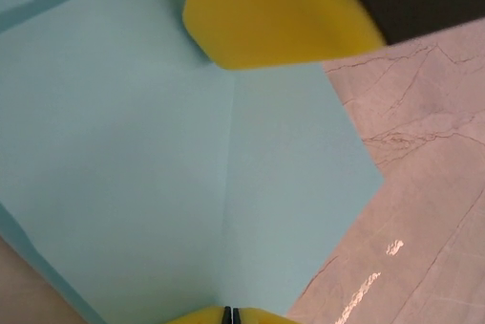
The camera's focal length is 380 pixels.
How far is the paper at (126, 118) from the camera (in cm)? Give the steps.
Actual size ≈ 9.5 cm
Edge pixels: (27, 21), (302, 289)
Apparent size = √((302 − 27)² + (289 − 21)²) = 384 px
Depth = focal length × actual size / apparent size = 380 × 9.5 / 384 = 9.4 cm
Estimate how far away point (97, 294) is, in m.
0.079
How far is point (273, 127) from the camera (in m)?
0.105
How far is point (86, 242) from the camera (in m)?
0.078
